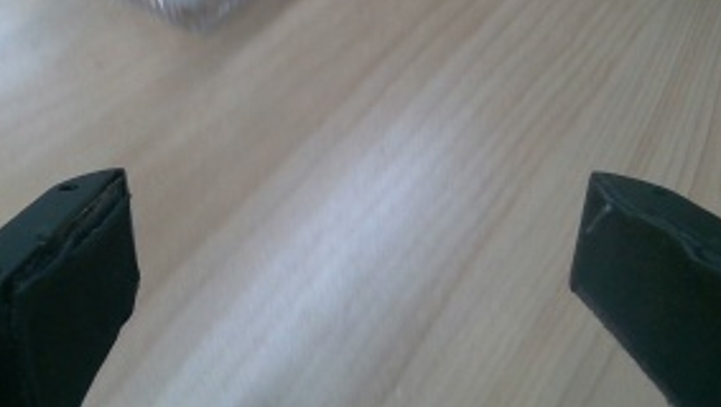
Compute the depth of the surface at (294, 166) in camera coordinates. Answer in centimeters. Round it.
About 20 centimeters

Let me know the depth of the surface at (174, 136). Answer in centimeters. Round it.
About 20 centimeters

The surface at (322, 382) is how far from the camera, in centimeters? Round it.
About 16 centimeters

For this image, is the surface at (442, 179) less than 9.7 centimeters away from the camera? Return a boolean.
False

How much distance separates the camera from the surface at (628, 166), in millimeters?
About 208 millimeters

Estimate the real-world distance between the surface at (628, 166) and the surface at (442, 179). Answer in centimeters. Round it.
About 7 centimeters

